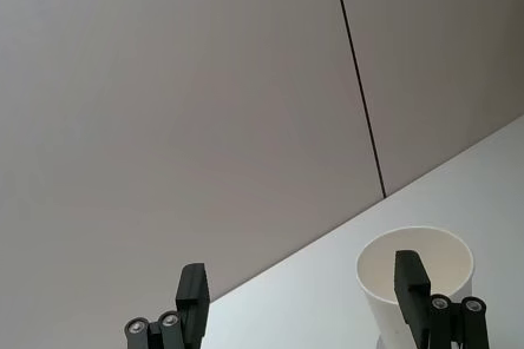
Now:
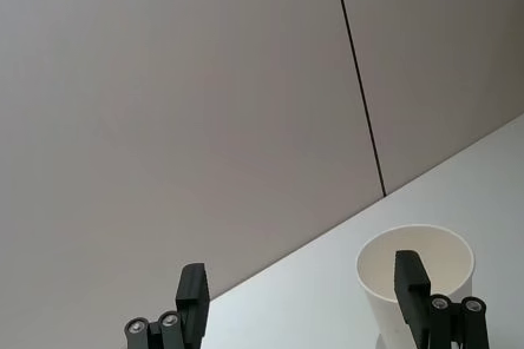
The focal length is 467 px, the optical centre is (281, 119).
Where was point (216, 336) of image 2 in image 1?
[216, 337]
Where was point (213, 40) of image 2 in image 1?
[213, 42]
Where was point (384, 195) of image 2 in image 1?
[384, 196]
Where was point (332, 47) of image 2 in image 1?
[332, 49]
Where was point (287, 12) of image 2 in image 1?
[287, 14]
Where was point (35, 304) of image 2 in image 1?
[36, 306]
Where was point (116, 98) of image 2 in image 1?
[116, 100]
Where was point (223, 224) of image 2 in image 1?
[223, 226]
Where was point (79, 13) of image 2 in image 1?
[80, 15]
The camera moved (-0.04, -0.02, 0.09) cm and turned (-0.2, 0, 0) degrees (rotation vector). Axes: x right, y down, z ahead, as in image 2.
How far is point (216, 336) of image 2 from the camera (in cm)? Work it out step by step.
Match in image 1: (216, 337)
Lens distortion: small
With the camera's turn undone = (216, 337) rotated by (0.2, 0, 0) degrees = (216, 335)
Shift in y = 335 - 336 = -1 px, too small to triangulate
Estimated depth: about 48.5 cm
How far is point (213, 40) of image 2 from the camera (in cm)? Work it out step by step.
Match in image 1: (213, 42)
Lens distortion: small
With the camera's turn undone = (213, 42) rotated by (0.2, 0, 0) degrees = (213, 40)
Shift in x = 213 - 213 = 0 px, too small to triangulate
Estimated depth: about 48.1 cm
